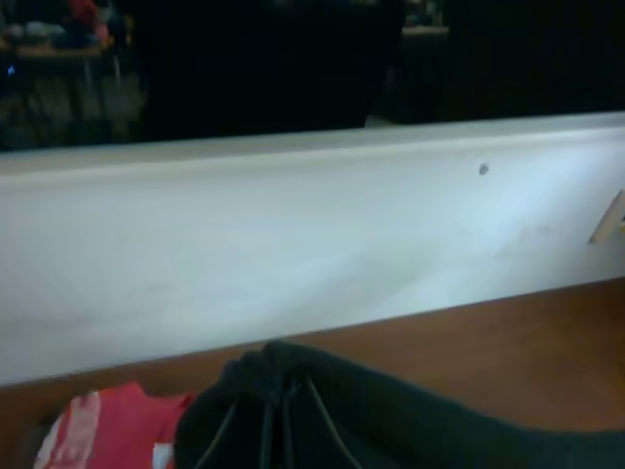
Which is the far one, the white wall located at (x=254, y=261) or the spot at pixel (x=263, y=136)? The white wall located at (x=254, y=261).
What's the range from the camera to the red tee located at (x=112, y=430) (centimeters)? 55.7 cm.
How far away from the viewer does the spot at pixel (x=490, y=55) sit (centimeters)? 61.1 cm.
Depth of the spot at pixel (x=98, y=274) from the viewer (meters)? 0.595 m.
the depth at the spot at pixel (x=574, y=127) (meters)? 0.714 m.
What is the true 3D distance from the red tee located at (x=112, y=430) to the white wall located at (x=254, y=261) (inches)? 12.2 in.
